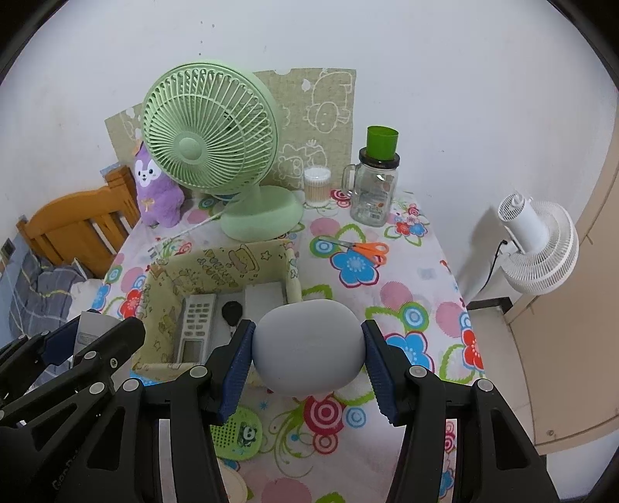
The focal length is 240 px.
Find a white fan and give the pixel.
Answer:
(537, 244)

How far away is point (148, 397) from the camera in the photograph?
2.41 inches

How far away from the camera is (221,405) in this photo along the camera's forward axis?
0.07m

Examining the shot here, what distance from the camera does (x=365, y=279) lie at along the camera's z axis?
36.9 cm

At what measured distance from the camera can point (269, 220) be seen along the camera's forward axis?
44.4 centimetres

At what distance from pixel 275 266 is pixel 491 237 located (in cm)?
78.2

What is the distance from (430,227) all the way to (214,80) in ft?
1.51

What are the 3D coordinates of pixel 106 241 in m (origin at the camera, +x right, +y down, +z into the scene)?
(-0.702, -0.083, 0.609)

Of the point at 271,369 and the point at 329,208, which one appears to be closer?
the point at 271,369

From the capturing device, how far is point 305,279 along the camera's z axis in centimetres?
37.4

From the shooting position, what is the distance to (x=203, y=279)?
0.31m

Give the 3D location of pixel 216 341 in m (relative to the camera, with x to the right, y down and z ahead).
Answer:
(-0.127, 0.105, 0.301)

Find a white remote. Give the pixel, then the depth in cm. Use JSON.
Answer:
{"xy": [195, 325], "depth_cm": 29.4}

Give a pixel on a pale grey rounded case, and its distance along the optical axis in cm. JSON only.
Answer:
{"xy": [309, 348], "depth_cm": 10.2}

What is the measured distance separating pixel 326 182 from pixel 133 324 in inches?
16.55

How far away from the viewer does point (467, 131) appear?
404 millimetres

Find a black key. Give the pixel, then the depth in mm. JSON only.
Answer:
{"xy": [232, 311], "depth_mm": 329}

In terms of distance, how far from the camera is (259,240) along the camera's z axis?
434 mm

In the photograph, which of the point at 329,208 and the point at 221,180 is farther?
the point at 329,208

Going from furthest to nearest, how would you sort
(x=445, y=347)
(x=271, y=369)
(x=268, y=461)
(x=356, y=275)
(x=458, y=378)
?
(x=356, y=275), (x=445, y=347), (x=458, y=378), (x=268, y=461), (x=271, y=369)

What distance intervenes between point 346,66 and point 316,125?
0.15 meters
